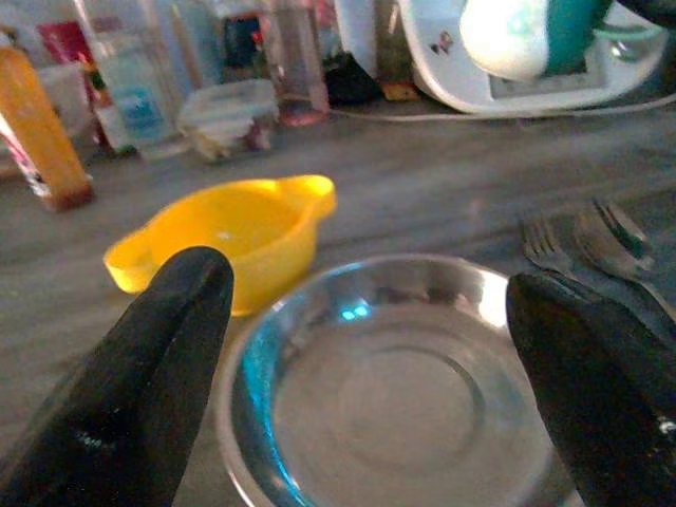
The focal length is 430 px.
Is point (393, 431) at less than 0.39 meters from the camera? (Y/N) Y
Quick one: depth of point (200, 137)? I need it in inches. 18.0 inches.
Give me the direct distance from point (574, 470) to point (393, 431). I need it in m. Roughly 0.117 meters in a straight line.
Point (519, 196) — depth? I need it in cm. 33.6 centimeters from the camera.
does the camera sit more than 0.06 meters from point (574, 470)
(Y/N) Y
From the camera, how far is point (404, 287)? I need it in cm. About 23.7 centimeters.
